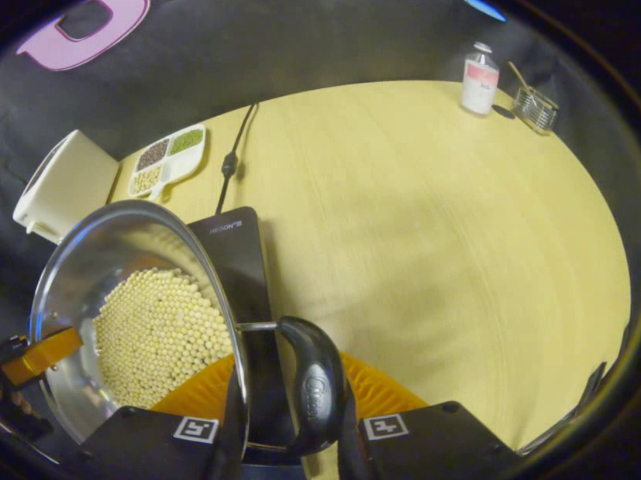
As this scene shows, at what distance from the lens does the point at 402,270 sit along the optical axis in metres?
0.209

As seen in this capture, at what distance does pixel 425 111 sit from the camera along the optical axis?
0.327 m

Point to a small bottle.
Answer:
(479, 79)

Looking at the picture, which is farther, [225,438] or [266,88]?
[266,88]

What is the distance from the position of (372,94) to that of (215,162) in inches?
11.78

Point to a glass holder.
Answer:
[535, 108]

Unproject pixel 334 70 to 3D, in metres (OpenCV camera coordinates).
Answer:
(0.043, -0.373, 0.373)

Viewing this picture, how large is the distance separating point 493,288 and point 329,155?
0.803 ft

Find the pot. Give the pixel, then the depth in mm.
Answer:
(98, 257), 175 mm

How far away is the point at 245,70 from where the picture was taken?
13.41 inches

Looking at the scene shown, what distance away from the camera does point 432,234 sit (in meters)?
0.221

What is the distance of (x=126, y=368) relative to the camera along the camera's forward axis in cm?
16.5

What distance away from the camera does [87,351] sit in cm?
16.2

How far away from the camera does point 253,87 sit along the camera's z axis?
38.2cm

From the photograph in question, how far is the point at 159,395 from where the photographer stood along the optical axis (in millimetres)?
151

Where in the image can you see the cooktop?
(232, 257)

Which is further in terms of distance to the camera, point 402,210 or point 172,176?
point 172,176

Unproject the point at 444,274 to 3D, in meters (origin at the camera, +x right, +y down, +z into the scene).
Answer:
(0.112, 0.033, 0.201)

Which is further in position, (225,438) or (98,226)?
(98,226)

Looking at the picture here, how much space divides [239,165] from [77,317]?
302 millimetres

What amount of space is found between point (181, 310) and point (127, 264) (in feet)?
0.275
